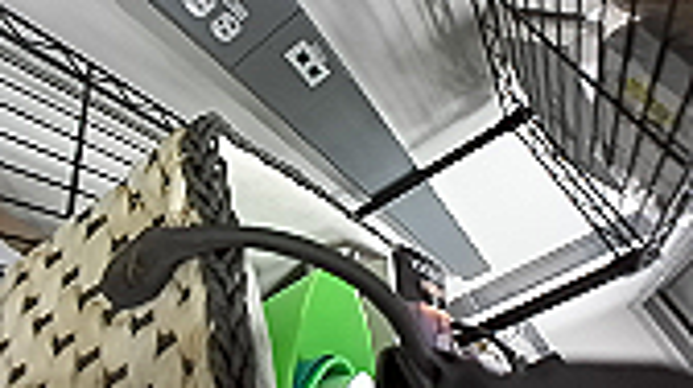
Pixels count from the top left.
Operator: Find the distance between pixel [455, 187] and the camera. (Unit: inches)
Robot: Around 37.5 in
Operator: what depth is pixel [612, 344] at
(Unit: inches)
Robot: Around 158.1 in
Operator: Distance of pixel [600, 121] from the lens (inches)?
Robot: Around 17.2 in
